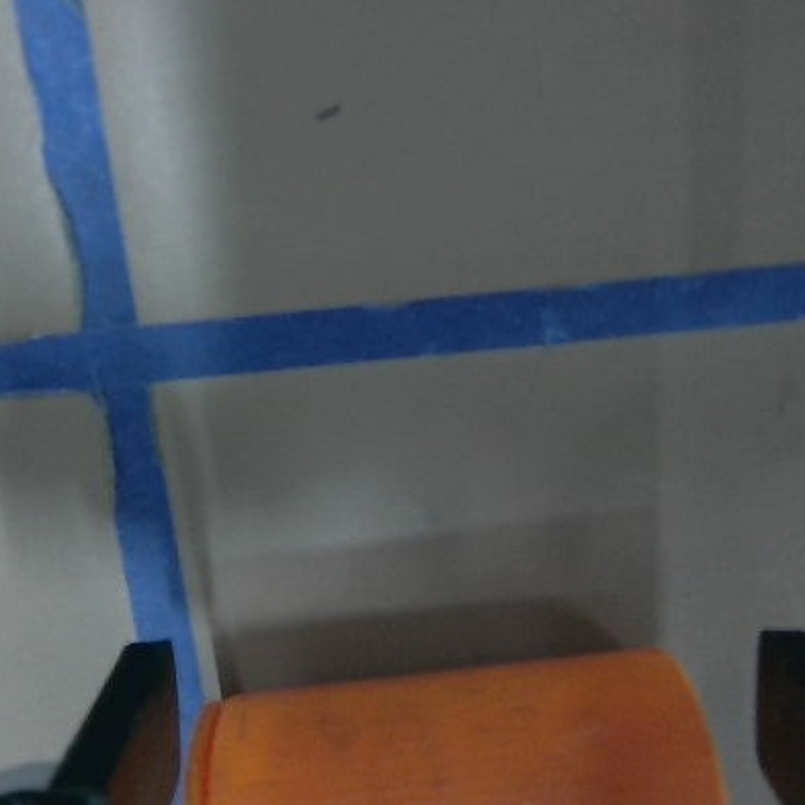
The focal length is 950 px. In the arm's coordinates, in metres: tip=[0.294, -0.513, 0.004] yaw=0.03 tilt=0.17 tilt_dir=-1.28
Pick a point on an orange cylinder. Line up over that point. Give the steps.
Orange cylinder: at (595, 728)
Spot straight below the gripper: (458, 657)
Gap right in the picture ≈ 0.019 m
Gap up in the picture ≈ -0.003 m
Picture right, in the arm's axes = (cos(yaw), sin(yaw)) = (cos(0.03), sin(0.03)) = (1.000, 0.030)
Picture up, in the arm's axes = (-sin(yaw), cos(yaw)) = (-0.030, 1.000)
Move = gap right · picture right + gap up · picture up = 0.019 · (1.000, 0.030) + (-0.003) · (-0.030, 1.000) = (0.019, -0.002) m
Target = tip + move = (0.294, -0.513) + (0.019, -0.002) = (0.313, -0.515) m
Length of the move = √(0.019² + (-0.002)²) = 0.019 m
Lined up before the move (within 0.02 m)? 0.019 < 0.02, so yes
